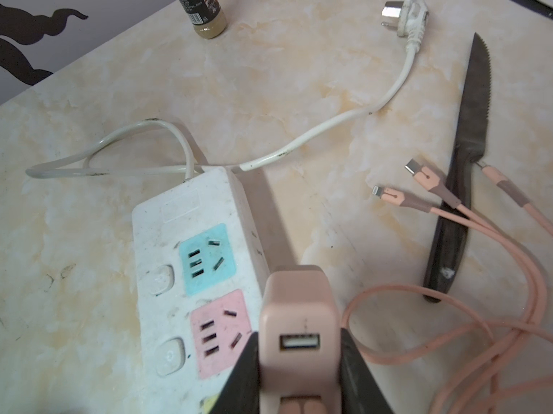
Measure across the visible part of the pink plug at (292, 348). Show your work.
Physical size: about 2.5 cm
Opposite edges: (259, 349), (340, 348)
Apparent size = sqrt((340 - 259)^2 + (349 - 348)^2) = 81 px
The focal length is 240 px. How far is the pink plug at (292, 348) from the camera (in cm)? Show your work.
Distance = focal length * physical size / apparent size = 240 * 2.5 / 81 = 7.4 cm
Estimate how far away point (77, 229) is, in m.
0.220
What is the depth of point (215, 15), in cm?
27.5
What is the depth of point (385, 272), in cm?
15.7
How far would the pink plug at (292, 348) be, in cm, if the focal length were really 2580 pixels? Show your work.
Distance = focal length * physical size / apparent size = 2580 * 2.5 / 81 = 79.6 cm
